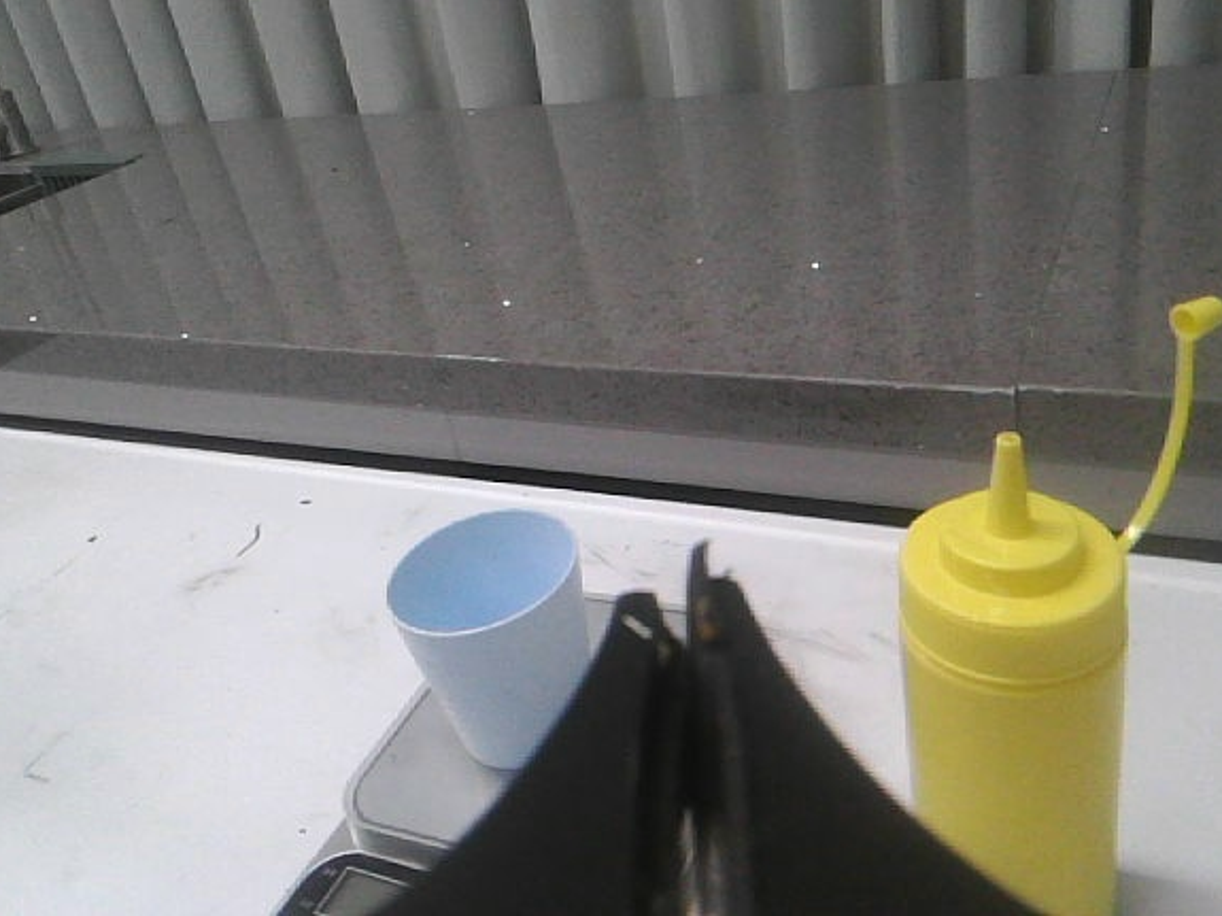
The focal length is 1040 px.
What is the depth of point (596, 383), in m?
0.619
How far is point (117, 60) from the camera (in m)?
1.560
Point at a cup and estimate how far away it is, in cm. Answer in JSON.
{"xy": [487, 598], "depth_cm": 43.6}
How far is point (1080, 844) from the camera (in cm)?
31.2
